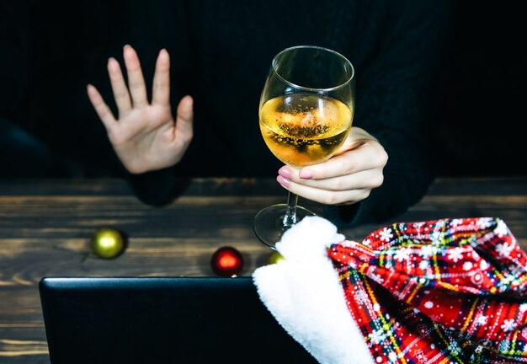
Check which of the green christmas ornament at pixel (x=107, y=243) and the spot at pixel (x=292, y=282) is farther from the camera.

the green christmas ornament at pixel (x=107, y=243)

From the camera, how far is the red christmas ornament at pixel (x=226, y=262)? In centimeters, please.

Approximately 75.5 cm.

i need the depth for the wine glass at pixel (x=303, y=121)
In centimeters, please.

Maybe 69.5 cm.

